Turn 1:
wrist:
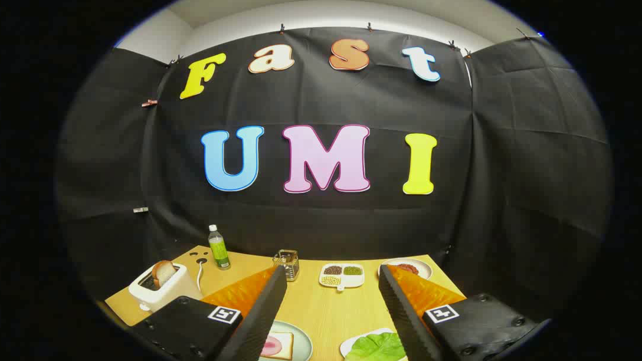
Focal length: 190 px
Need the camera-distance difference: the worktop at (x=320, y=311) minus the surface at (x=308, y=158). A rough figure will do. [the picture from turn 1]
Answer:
-0.37 m
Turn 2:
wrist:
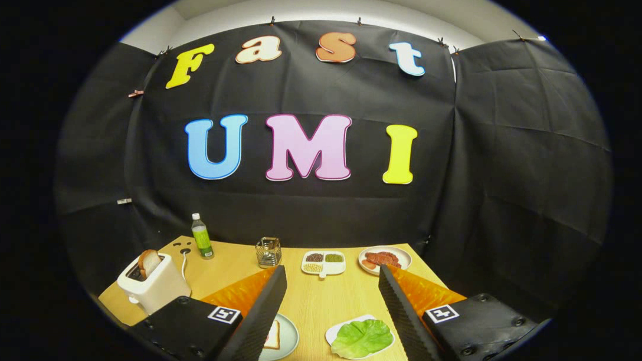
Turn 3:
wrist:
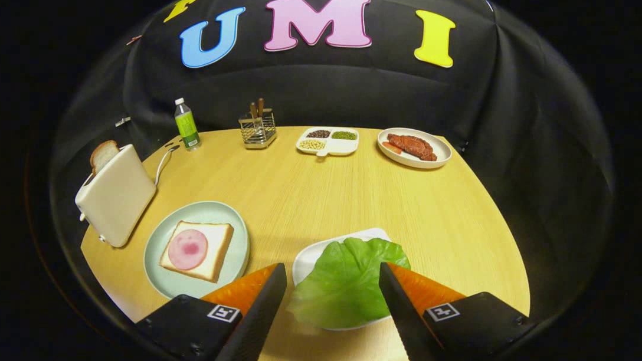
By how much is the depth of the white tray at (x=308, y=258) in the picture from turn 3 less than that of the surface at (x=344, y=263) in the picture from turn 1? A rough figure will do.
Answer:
0.52 m
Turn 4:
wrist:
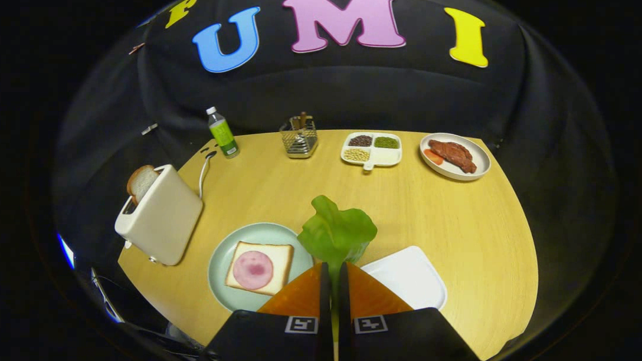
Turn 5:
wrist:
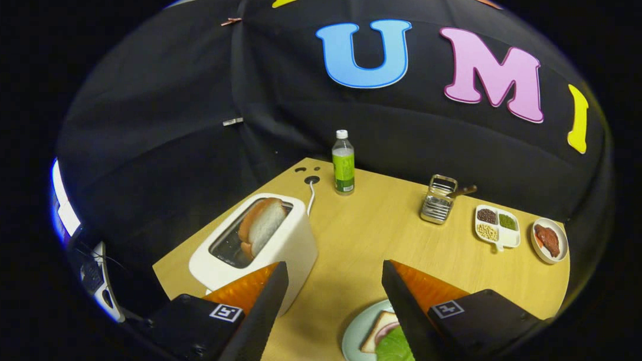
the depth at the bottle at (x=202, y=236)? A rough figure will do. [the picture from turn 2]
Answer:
0.64 m
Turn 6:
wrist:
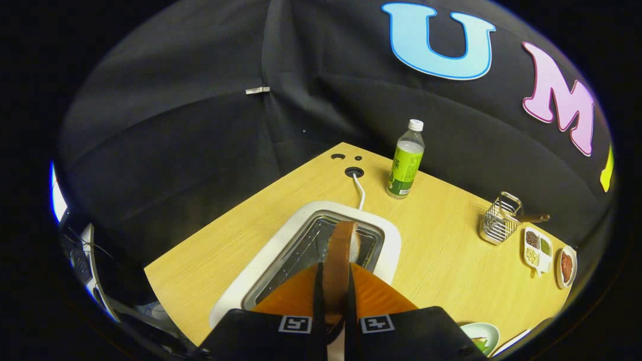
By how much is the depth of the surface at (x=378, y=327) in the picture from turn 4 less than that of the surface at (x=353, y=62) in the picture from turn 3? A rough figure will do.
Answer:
0.49 m
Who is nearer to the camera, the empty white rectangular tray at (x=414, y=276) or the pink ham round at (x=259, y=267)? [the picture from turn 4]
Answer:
the empty white rectangular tray
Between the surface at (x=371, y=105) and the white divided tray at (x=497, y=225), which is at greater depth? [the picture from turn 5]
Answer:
the surface at (x=371, y=105)
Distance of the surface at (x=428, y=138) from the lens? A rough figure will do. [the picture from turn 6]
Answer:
0.53 m
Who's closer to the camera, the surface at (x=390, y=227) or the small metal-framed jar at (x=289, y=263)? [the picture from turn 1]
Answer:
the small metal-framed jar at (x=289, y=263)
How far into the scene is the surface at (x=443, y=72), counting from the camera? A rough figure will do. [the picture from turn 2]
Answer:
0.79 m
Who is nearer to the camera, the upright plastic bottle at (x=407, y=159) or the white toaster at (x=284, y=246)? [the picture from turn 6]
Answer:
the white toaster
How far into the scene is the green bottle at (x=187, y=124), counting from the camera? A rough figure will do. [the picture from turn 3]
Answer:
0.53 m
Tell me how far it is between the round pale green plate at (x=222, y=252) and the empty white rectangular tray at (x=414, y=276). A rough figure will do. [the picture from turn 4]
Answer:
0.35 m
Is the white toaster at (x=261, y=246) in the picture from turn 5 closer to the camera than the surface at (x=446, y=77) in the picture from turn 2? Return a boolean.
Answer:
true
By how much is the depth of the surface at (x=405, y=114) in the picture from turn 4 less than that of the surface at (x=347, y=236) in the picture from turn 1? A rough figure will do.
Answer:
0.22 m
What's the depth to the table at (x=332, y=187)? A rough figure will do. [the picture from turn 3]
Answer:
0.37 m
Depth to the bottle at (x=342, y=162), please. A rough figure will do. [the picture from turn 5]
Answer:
0.54 m
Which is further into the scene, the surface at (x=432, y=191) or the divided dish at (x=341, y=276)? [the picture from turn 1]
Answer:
the surface at (x=432, y=191)
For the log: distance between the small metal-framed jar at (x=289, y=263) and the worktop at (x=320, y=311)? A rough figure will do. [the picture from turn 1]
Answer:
0.23 m
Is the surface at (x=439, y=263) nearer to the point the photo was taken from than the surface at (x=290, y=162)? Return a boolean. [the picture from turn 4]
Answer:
true
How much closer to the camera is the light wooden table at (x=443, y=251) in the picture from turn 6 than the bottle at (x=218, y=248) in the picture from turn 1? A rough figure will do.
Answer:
0.33 m
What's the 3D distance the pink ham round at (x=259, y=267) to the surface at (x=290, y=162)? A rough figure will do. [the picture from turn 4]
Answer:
0.37 m
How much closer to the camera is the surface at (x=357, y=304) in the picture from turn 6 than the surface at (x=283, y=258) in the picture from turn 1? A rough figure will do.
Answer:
0.57 m
